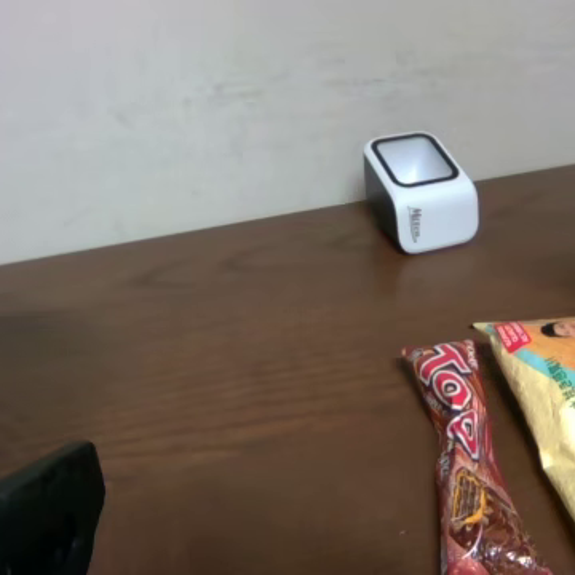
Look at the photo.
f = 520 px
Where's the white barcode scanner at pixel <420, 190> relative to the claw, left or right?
It's right for the white barcode scanner at pixel <420, 190>.
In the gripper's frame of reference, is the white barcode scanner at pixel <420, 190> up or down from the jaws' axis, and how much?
The up/down offset of the white barcode scanner at pixel <420, 190> from the tool axis, in the end effector's frame, is 6.4 cm down.
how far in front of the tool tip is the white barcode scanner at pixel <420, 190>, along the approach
Approximately 42.1 cm.
